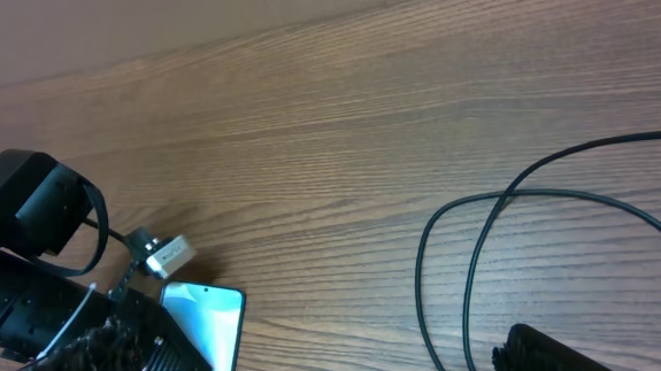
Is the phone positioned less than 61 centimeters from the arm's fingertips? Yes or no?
Yes.

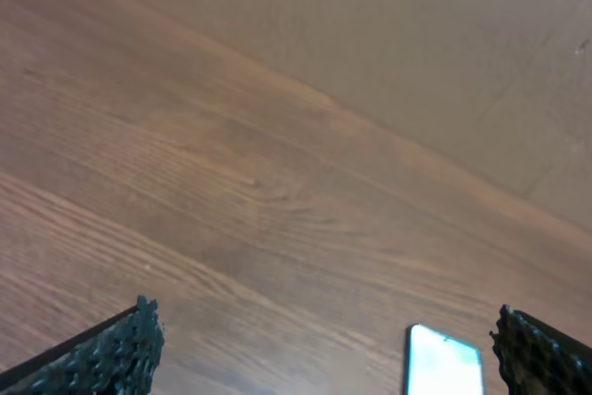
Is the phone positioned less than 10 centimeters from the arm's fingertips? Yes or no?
No.

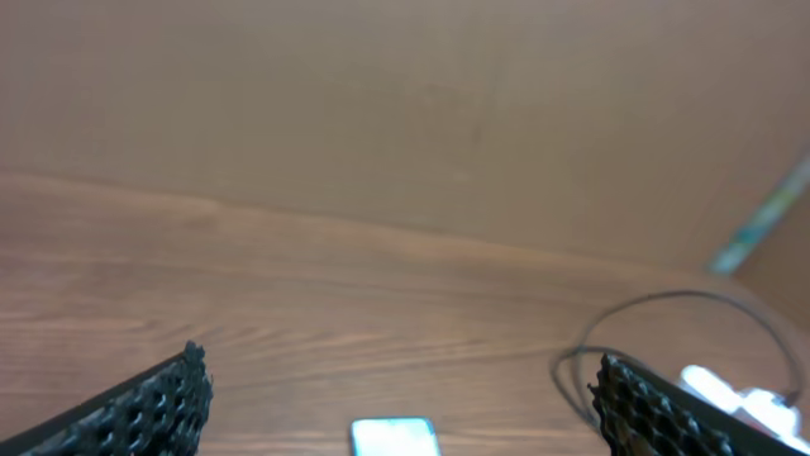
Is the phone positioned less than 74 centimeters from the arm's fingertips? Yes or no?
Yes.

